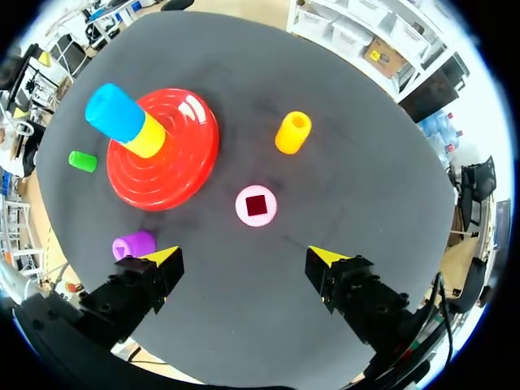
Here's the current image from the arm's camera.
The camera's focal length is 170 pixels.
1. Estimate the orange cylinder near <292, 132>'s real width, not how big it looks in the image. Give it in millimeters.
Probably around 30mm.
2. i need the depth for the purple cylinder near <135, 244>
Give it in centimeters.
15.5cm, roughly.
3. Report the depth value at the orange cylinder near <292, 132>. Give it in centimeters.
It's about 16.0cm away.
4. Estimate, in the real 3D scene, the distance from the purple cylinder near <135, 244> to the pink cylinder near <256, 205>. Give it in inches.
Looks like 5.6in.
